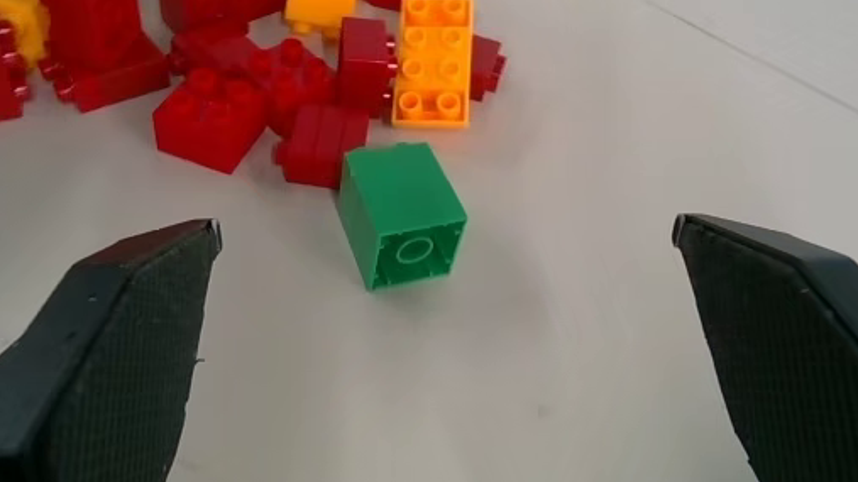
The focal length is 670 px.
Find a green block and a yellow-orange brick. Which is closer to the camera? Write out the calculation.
Green block: at (401, 215), depth ≈ 22.2 cm
Yellow-orange brick: at (437, 58), depth ≈ 28.9 cm
Comparison: 22.2 < 28.9
Answer: green block
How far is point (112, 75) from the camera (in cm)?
26.5
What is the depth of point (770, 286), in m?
0.076
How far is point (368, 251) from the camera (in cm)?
22.5
